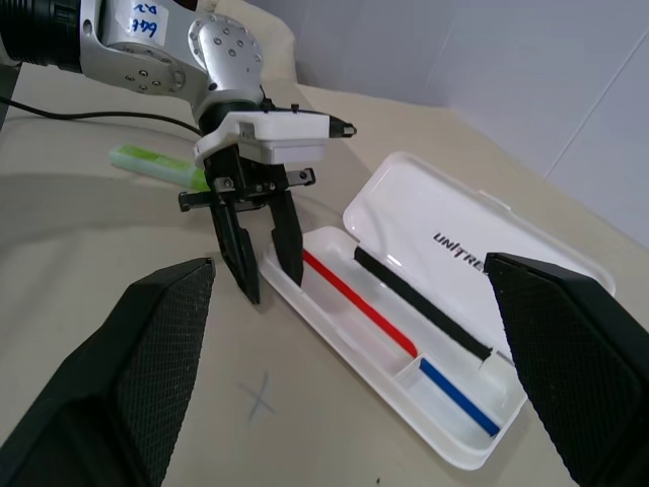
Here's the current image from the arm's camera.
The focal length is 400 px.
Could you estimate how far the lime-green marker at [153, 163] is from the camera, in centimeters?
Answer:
~36.6 centimeters
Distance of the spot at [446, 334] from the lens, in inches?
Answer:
~11.8 inches
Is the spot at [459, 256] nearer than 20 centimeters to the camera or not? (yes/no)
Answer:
No
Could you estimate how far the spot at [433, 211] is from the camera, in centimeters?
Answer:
~33.6 centimeters
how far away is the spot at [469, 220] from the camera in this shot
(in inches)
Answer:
~12.7 inches
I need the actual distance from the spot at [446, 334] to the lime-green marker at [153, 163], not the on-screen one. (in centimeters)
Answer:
~29.2 centimeters
